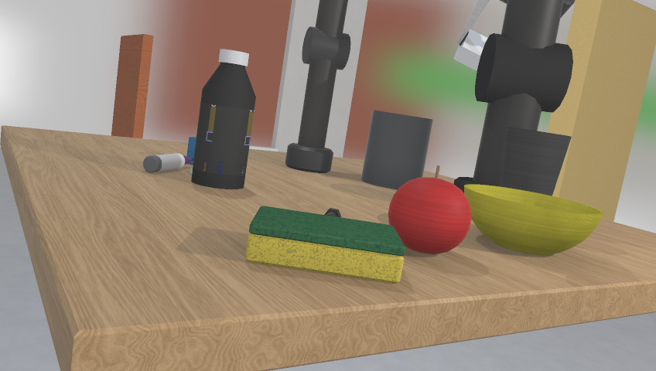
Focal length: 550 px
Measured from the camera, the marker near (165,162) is 60.5 cm away.
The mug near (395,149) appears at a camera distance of 76.2 cm.
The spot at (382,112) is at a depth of 76.8 cm.
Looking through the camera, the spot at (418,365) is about 164.6 cm away.
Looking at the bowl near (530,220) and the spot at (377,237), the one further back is the bowl near (530,220).
